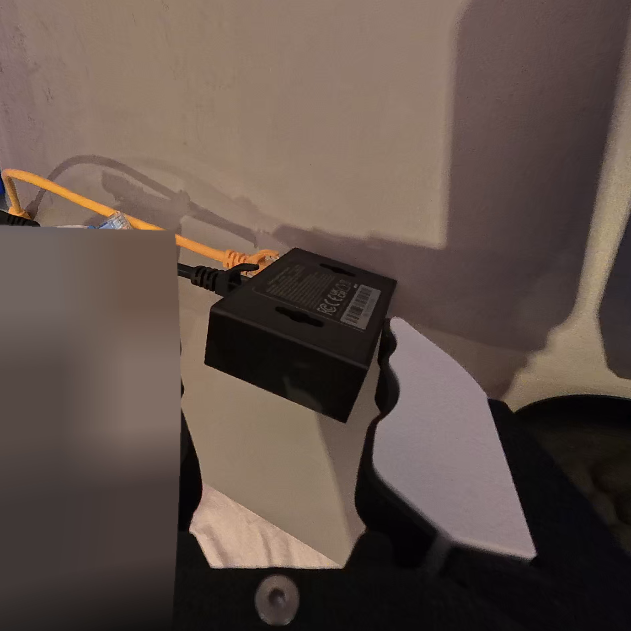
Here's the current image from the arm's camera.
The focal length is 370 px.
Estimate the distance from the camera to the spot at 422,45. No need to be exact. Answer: 15 centimetres
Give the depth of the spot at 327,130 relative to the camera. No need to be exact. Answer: 18 centimetres
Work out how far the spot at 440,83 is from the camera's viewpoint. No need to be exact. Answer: 15 centimetres
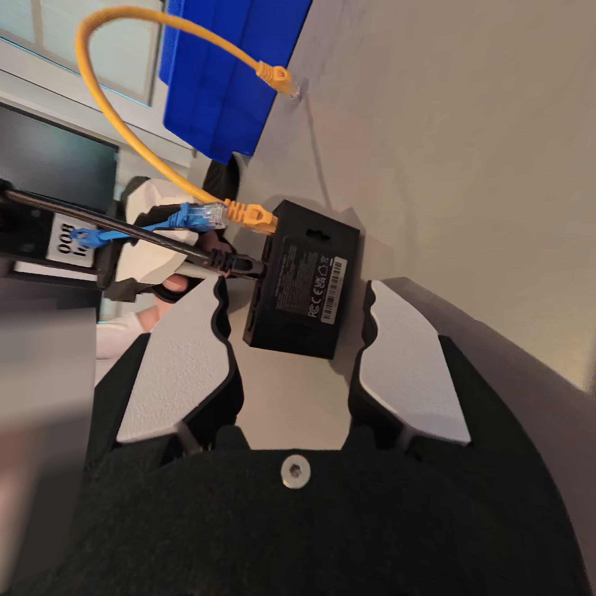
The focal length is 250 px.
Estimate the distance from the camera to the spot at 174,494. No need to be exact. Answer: 5 centimetres
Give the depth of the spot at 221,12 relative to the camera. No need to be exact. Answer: 21 centimetres
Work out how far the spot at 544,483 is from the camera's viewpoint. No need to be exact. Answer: 5 centimetres
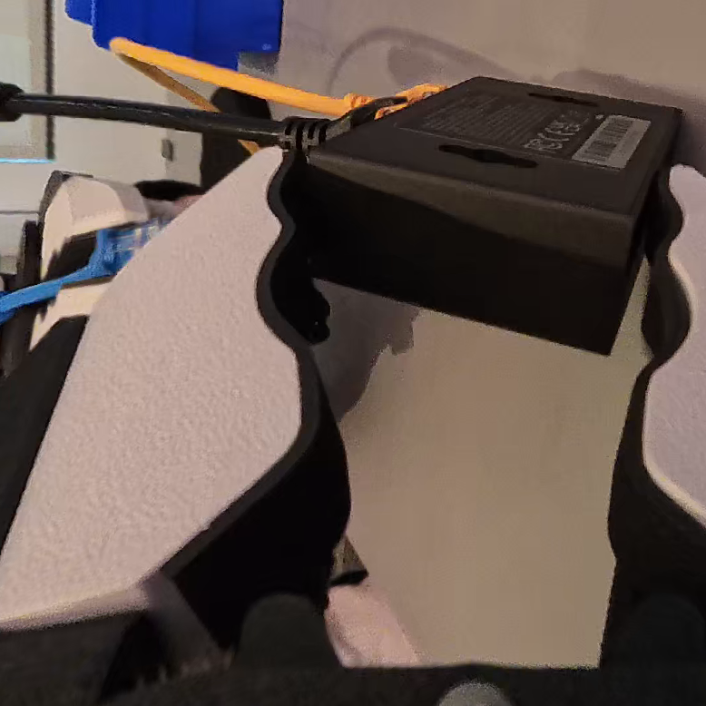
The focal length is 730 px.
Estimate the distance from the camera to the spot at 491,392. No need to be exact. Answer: 25 centimetres
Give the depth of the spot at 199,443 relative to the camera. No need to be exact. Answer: 8 centimetres
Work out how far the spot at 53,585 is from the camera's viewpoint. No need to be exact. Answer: 7 centimetres
